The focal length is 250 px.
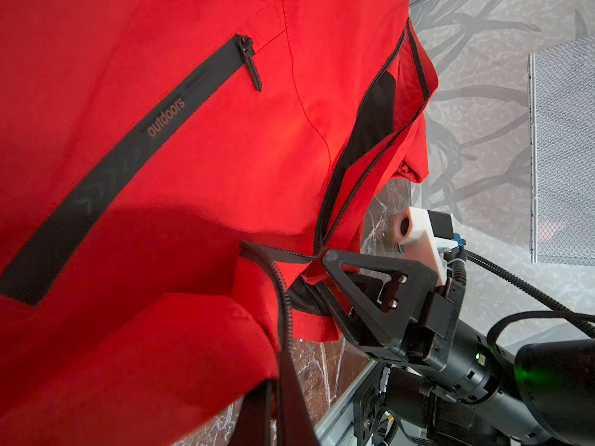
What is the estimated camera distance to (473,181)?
62.2 cm

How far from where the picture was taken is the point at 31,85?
85 millimetres

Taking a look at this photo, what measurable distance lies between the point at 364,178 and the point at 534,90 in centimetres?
43.3

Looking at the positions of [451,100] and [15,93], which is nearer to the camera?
[15,93]

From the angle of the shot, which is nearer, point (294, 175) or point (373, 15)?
point (294, 175)

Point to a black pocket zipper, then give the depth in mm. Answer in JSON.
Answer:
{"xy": [120, 165], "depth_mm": 111}

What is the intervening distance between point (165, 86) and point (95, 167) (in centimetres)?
5.4

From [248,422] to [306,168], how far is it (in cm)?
19.3

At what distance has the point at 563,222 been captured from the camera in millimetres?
531

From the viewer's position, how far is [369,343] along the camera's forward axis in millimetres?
215

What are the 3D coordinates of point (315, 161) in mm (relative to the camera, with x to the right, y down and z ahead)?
(16, -53, 237)

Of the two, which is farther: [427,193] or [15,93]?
[427,193]

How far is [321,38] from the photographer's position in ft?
0.713

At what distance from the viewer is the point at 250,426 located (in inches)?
2.38

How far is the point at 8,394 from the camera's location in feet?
0.264

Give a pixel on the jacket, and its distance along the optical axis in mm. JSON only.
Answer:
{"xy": [150, 174], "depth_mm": 125}

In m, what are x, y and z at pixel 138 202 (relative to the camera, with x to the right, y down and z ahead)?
(-0.081, -0.009, 0.120)

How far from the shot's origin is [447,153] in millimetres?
650

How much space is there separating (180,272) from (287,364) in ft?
0.292
